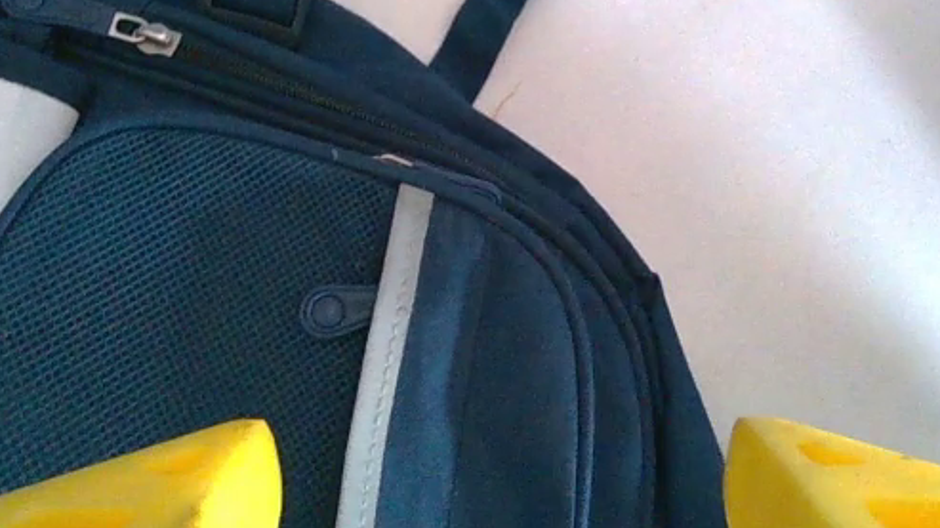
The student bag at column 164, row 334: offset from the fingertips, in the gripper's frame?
Left 83 millimetres, down 43 millimetres, forward 81 millimetres.
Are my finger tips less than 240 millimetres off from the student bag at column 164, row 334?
Yes.
